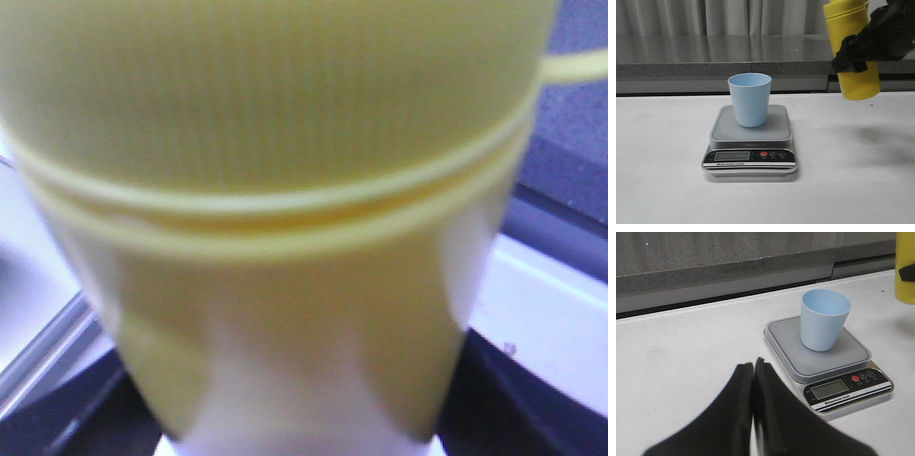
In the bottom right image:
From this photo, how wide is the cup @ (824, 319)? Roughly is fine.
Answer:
6 cm
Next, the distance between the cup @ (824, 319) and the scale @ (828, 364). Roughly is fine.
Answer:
8 cm
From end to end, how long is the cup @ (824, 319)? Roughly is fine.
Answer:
10 cm
